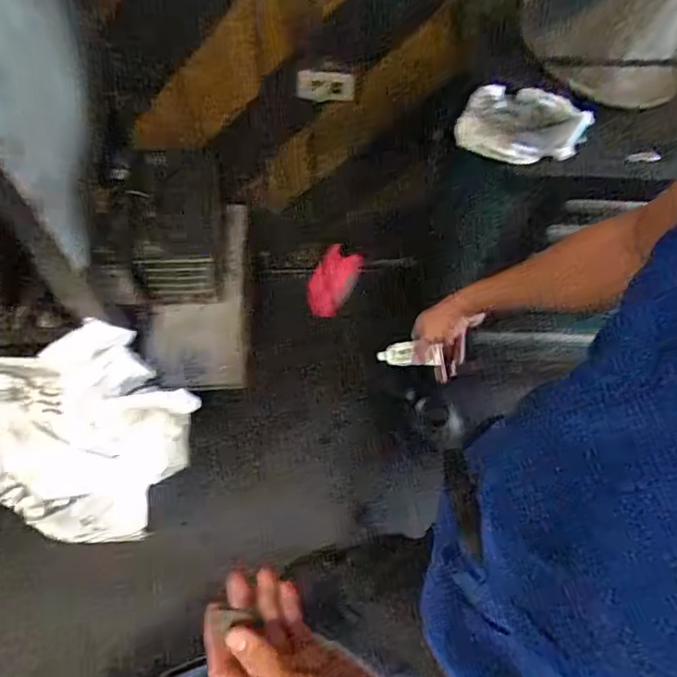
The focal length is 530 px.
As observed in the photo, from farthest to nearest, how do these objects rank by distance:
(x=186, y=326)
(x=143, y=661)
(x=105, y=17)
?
(x=143, y=661), (x=186, y=326), (x=105, y=17)

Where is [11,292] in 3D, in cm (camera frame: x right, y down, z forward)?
(-68.3, -9.6, 111.7)

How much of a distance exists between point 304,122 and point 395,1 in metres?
0.33

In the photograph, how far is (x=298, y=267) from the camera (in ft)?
5.53

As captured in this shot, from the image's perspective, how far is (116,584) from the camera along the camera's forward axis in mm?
1482

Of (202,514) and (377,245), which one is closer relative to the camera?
(202,514)

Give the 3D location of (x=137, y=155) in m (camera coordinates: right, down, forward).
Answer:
(-0.433, -0.393, 1.152)

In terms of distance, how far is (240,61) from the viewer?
104.5 centimetres

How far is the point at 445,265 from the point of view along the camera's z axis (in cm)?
176.4

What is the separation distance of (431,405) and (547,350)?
1.175ft

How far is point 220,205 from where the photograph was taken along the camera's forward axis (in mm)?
1382

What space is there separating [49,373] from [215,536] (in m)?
0.79

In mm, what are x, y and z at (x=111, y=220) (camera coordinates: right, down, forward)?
(-476, -247, 1122)

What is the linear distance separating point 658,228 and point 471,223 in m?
1.25

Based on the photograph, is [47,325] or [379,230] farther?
[379,230]

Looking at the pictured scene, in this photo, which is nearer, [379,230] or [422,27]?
[422,27]

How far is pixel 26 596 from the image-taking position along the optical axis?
137.6 cm

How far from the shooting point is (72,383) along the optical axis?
3.402 ft

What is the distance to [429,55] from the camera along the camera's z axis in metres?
1.19

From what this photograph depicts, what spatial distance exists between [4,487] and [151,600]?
0.64 metres

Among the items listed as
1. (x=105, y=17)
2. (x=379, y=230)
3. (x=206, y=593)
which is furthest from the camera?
(x=379, y=230)

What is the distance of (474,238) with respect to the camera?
68.36 inches

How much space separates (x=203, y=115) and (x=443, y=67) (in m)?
0.56
